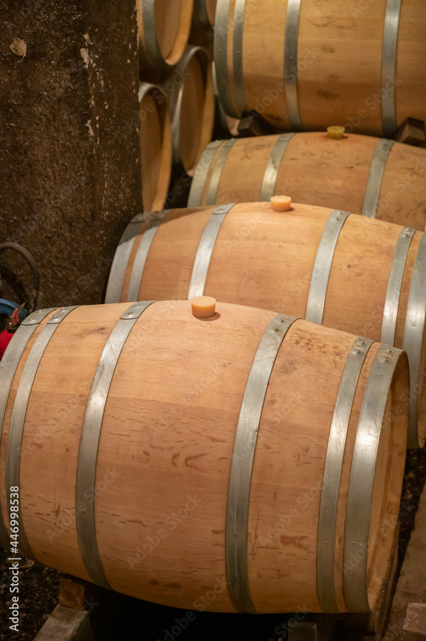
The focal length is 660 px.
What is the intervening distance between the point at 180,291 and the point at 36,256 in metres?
0.67

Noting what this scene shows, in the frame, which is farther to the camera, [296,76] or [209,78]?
[209,78]

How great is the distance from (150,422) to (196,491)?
23cm

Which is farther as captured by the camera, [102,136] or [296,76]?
[296,76]

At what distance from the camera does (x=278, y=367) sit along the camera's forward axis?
6.23 feet

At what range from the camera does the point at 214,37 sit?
12.8ft

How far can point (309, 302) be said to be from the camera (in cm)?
247

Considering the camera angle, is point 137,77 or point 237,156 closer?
point 137,77

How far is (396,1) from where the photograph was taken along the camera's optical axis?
347 centimetres

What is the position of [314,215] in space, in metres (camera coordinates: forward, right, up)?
(2.75, 0.42, 0.44)

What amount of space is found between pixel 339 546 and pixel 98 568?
2.33 ft

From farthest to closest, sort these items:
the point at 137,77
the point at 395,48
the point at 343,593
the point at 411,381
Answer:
1. the point at 395,48
2. the point at 137,77
3. the point at 411,381
4. the point at 343,593

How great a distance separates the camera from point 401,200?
3.30 metres

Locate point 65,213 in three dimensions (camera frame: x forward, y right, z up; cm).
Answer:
(269, -61, 44)

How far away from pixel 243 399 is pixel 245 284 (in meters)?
0.80

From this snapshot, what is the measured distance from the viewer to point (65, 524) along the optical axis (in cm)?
191

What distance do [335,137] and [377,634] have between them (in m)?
2.48

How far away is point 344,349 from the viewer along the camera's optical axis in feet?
6.59

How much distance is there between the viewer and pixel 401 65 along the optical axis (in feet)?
11.6

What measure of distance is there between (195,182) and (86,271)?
1205mm

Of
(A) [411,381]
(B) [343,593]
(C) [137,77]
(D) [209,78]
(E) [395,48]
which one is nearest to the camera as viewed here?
(B) [343,593]

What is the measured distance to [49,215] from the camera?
8.89 feet

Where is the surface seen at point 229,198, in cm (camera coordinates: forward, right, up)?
(358, 9, 66)
